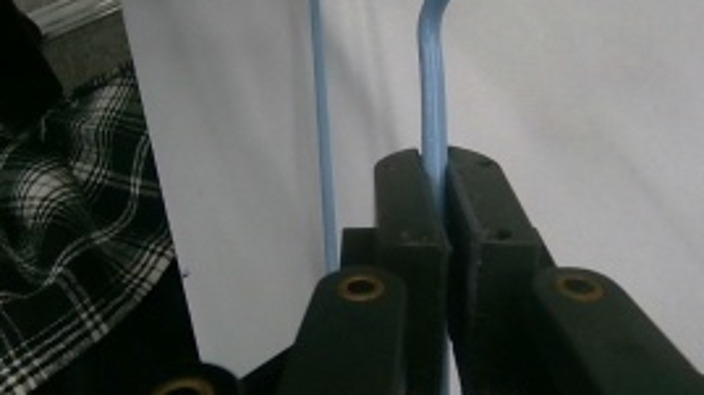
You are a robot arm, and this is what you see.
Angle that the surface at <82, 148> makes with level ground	20 degrees
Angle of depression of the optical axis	65 degrees
